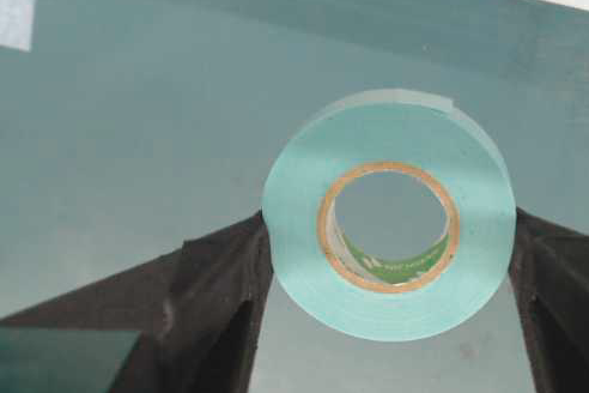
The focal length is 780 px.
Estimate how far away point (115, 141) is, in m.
0.33
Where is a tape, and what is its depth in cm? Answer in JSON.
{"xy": [411, 133], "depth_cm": 14.9}
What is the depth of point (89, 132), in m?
0.33
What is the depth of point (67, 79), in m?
0.33
